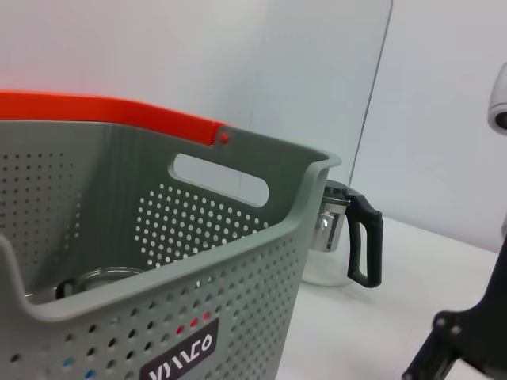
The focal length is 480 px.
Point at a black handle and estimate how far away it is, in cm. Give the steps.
Location: (360, 213)
Edge pixels: (363, 196), (367, 287)
Apparent span = sqrt((367 - 363)^2 + (287 - 196)^2) = 91 px
Physical span: about 10.9 cm
Distance from the camera = focal length * physical span / apparent span = 480 * 10.9 / 91 = 57.5 cm
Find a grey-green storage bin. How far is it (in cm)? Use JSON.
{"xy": [93, 198], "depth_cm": 47.9}
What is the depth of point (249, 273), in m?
0.281
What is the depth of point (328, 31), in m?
0.767
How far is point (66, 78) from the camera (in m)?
0.436
